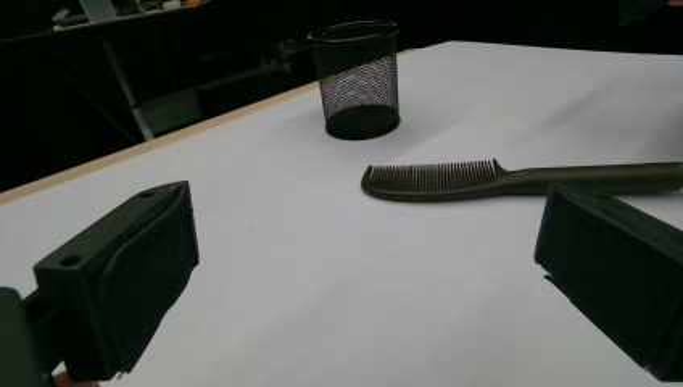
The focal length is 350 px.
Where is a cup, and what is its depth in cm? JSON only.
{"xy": [355, 45], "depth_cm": 32.2}
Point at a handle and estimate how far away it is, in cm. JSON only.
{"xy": [656, 176], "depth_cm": 22.7}
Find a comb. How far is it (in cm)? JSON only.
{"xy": [472, 179], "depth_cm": 27.1}
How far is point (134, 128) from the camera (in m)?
1.612
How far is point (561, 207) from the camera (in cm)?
8.0
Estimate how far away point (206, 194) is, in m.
0.312
